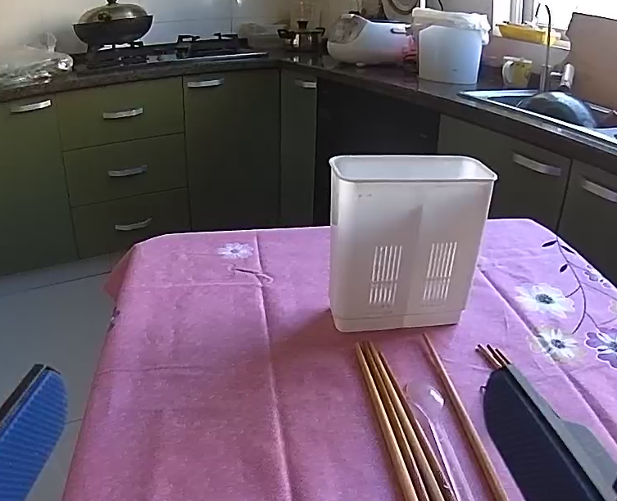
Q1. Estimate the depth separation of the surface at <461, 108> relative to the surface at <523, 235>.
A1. Approximately 0.45 metres

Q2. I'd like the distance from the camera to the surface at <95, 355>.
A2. Approximately 1.48 metres

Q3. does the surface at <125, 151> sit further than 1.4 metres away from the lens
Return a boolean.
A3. True

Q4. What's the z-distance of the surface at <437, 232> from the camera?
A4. Approximately 0.44 metres

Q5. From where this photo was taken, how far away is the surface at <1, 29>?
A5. Approximately 1.71 metres

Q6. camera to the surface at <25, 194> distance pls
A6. Approximately 1.61 metres

